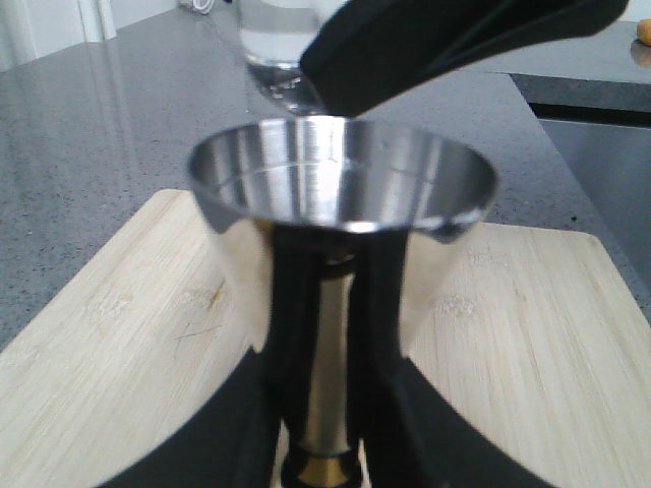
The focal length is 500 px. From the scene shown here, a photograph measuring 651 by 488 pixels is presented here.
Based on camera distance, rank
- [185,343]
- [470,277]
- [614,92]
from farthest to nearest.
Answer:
[614,92] > [470,277] > [185,343]

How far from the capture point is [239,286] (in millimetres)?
74

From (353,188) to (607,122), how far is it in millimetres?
760

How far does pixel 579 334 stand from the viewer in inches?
8.94

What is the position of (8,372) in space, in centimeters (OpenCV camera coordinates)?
(-12.3, 5.8, 19.6)

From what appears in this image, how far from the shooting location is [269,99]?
13.6 cm

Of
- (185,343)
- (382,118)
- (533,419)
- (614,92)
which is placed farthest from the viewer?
(614,92)

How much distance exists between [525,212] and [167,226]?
0.807ft

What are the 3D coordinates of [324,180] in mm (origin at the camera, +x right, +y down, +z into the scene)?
(0, -9, 101)

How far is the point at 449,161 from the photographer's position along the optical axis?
3.69 inches

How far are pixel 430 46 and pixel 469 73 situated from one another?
62.8cm

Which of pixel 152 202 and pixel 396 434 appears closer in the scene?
pixel 396 434

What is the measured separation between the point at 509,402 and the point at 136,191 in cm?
28.3

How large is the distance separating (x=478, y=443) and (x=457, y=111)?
52.3cm

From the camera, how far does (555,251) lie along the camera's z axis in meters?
0.284

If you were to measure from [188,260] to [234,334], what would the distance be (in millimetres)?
62

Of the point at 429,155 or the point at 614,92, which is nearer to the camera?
the point at 429,155

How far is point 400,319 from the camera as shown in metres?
0.071

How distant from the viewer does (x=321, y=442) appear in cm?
9.1

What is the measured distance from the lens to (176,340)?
215 millimetres

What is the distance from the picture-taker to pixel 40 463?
0.165 m

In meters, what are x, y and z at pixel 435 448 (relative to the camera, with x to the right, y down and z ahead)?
(0.015, 0.030, 0.067)

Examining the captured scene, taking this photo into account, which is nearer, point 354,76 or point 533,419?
point 354,76
